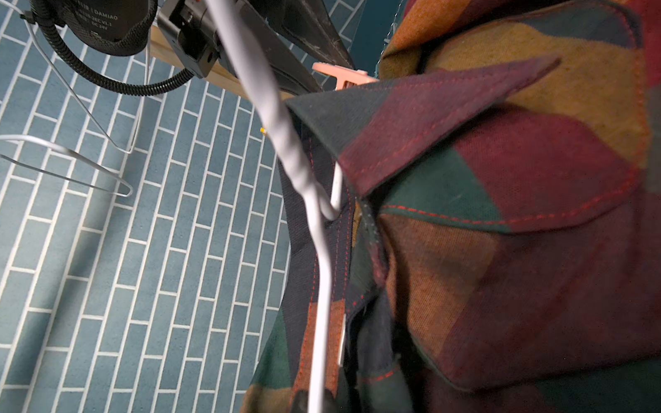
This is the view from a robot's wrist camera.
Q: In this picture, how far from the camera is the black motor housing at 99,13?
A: 0.196 meters
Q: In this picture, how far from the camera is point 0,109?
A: 0.510 meters
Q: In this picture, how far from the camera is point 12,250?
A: 0.469 meters
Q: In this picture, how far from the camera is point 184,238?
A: 0.616 meters
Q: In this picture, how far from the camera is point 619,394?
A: 0.067 meters
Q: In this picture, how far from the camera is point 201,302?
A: 0.603 meters
